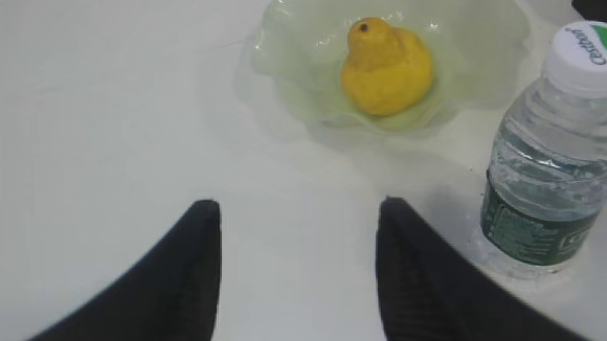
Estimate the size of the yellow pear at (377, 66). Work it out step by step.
True size ≈ 7.0 cm
Endpoints: (345, 61), (434, 77)
Size in pixels = √((434 − 345)² + (77 − 61)²) = 90 px
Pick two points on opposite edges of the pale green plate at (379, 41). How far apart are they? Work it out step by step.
True size ≈ 21.6 cm
Endpoints: (256, 41), (521, 41)
Size in pixels = 521 − 256 = 265 px
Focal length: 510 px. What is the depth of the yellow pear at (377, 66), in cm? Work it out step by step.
Distance = focal length × true size / size in pixels = 510 × 7.0 / 90 = 39.7 cm
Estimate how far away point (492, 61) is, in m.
0.414
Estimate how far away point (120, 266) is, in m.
0.385
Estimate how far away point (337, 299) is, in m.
0.343
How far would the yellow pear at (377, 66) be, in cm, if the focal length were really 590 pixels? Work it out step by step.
Distance = focal length × true size / size in pixels = 590 × 7.0 / 90 = 45.9 cm
